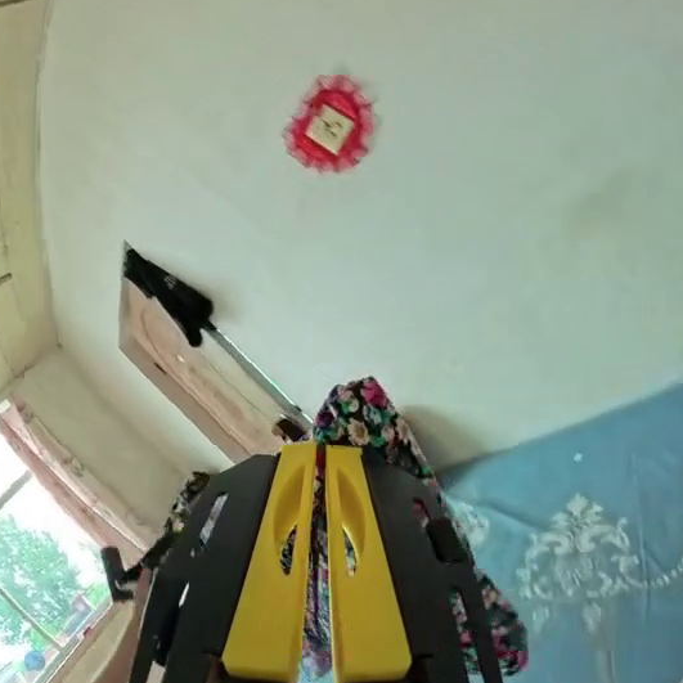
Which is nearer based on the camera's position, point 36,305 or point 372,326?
point 372,326

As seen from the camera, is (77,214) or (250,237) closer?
(250,237)

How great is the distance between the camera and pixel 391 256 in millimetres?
883

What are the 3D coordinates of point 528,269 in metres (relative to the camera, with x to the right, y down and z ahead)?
(0.390, -0.172, 0.732)

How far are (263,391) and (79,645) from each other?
8.912 ft

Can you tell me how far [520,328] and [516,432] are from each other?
1.026 feet

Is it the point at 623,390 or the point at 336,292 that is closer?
the point at 623,390

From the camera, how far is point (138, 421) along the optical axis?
247.6 cm

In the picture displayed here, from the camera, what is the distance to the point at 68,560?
198.7 cm

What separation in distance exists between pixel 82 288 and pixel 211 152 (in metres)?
1.420

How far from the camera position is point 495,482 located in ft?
2.821

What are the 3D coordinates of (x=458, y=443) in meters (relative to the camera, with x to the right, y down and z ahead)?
(0.365, 0.294, 1.053)

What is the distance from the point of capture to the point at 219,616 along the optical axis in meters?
0.051

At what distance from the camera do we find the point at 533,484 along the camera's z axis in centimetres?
74.2

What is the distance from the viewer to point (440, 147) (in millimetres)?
703

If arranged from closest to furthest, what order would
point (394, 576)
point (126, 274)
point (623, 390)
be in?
point (394, 576), point (623, 390), point (126, 274)

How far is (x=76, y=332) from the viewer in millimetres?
2237

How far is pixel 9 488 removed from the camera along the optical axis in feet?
6.583

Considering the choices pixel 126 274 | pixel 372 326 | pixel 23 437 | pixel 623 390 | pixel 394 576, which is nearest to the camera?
pixel 394 576

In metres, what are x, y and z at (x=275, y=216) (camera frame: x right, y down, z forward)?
(-0.171, -0.347, 0.985)

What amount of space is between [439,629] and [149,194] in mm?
1446

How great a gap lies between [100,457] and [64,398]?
0.598m

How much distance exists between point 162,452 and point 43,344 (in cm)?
138.9
